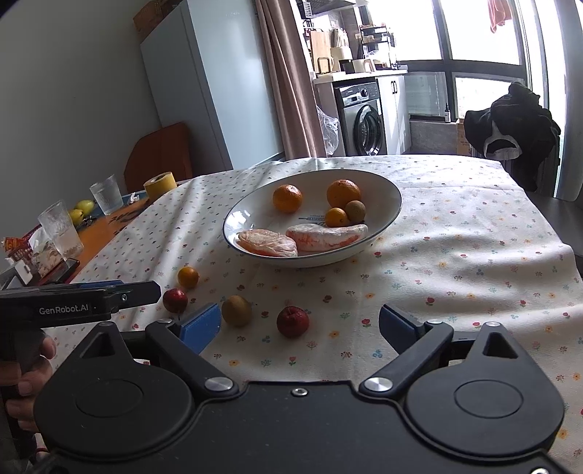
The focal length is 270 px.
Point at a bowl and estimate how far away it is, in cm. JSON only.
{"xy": [255, 211], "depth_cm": 36.2}
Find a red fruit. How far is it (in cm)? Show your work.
Location: (292, 319)
Opposite edges: (281, 311), (304, 332)
Span in the image = √((304 - 281)² + (332 - 311)²) = 31 px
Actual span ≈ 2.4 cm
Distance from the camera = focal length · actual span / span in the image = 270 · 2.4 / 31 = 20.9 cm
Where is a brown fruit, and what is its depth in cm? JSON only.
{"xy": [235, 310], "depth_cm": 21.9}
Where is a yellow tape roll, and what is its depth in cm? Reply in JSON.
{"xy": [163, 183], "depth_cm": 59.3}
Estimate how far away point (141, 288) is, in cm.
17.9
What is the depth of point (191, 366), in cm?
6.2
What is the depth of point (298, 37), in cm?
109.5
